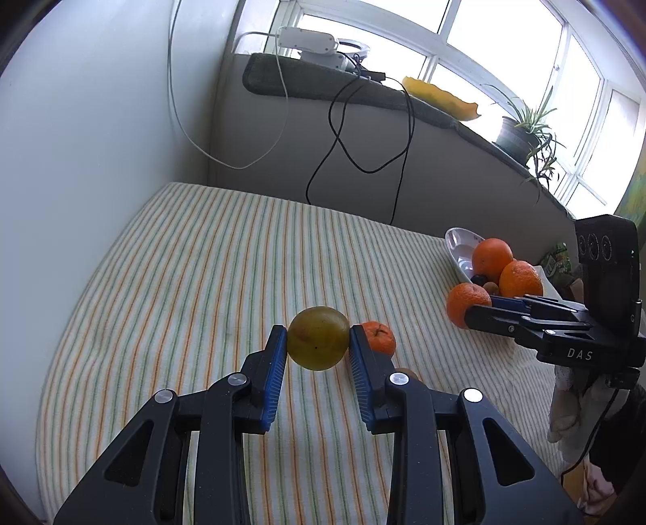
What's the z-distance of the small tangerine located at (380, 337) from the camera? No need to be exact.
Answer: About 17 centimeters.
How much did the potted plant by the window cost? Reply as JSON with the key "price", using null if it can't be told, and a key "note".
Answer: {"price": null, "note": "The photo doesn't show what the plant cost."}
The striped cloth located at (202, 259) vs the point at (334, 375): is the first one nearer the camera? (Y/N)
Answer: N.
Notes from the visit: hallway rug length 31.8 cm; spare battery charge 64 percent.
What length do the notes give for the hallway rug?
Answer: The notes give the hallway rug's length as 31.8 cm.
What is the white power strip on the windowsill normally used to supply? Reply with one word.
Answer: Electricity
Give me the range from the camera to the green fruit located at (318, 343). No need to be exact.
Answer: About 11 centimeters.
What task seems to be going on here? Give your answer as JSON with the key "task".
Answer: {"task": "picking up a round fruit with a gripper"}
